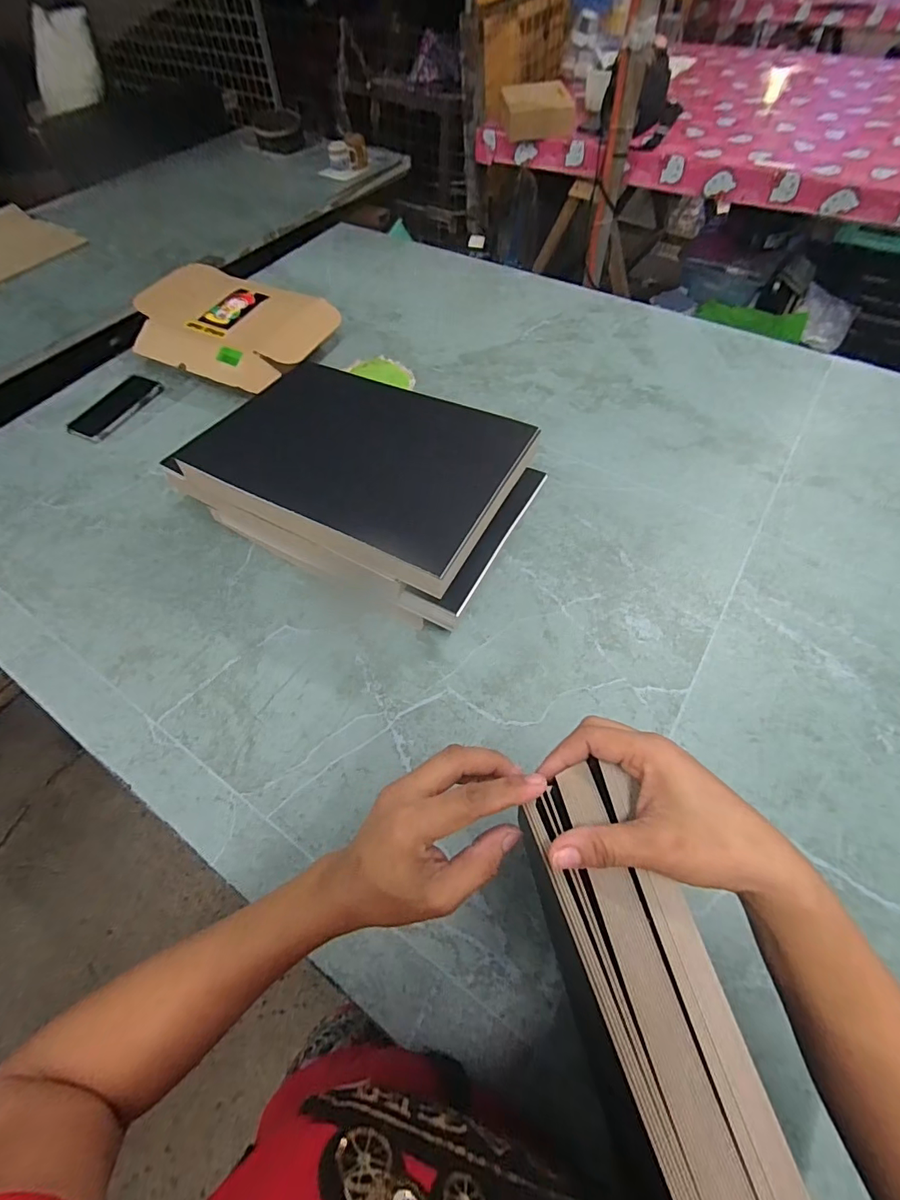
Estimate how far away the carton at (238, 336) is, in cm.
90.7
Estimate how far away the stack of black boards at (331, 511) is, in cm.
64.3
